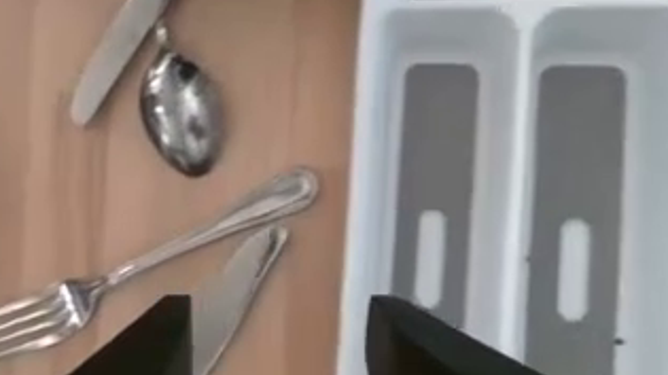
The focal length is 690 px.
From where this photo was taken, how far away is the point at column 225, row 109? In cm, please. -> 33.6 cm.
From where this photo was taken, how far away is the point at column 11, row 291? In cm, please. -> 33.3 cm.
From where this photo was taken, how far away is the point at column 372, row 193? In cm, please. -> 29.4 cm.
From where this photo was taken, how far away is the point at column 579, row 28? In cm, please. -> 30.3 cm.
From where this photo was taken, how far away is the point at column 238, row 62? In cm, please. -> 33.9 cm.
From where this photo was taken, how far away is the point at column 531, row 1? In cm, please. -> 28.8 cm.
